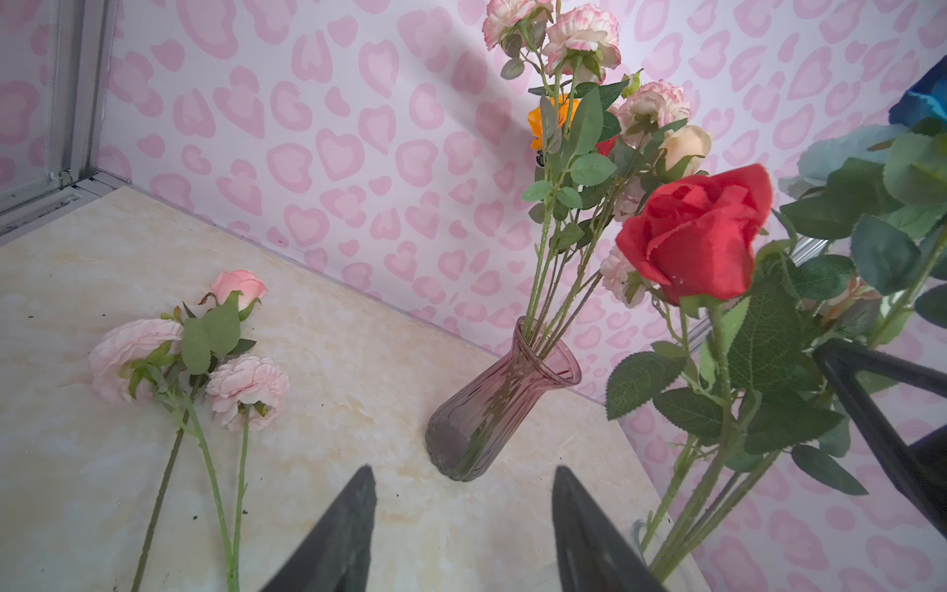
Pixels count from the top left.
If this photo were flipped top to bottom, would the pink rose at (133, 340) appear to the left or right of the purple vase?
Left.
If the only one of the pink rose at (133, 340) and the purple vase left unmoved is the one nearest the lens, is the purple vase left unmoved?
No.
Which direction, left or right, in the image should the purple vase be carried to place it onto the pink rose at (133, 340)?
Left.
